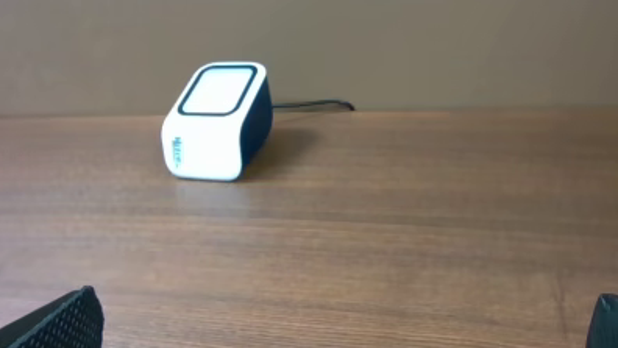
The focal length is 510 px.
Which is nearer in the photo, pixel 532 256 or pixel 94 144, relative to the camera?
pixel 532 256

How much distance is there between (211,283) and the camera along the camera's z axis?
1.305ft

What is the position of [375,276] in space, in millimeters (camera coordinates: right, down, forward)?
(49, 75, 378)

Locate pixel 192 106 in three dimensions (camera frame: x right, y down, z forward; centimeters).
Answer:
(-12.1, -7.1, 53.8)

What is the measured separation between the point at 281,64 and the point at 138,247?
29.6 centimetres

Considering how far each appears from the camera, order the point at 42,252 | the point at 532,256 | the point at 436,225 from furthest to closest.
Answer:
the point at 42,252, the point at 436,225, the point at 532,256

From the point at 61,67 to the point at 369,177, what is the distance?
48.6 centimetres

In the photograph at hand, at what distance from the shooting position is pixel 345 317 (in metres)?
0.348

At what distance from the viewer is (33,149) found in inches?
26.45

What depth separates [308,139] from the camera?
594 millimetres

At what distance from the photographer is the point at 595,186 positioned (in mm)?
436

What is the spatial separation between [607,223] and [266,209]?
11.42 inches

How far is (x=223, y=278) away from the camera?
15.79 inches

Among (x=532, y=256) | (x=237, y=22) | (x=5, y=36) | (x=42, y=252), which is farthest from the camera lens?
(x=5, y=36)

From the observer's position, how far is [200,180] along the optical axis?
0.541 meters

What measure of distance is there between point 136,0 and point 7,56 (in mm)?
235

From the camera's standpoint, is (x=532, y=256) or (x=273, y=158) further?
(x=273, y=158)

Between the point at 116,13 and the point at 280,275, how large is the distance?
1.464ft

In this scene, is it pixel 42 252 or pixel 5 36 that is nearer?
pixel 42 252

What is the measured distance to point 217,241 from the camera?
44.5 centimetres

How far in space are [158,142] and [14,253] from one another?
0.706ft

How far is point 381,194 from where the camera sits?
18.53 inches

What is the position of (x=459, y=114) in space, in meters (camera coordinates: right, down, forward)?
(0.182, -0.071, 0.596)
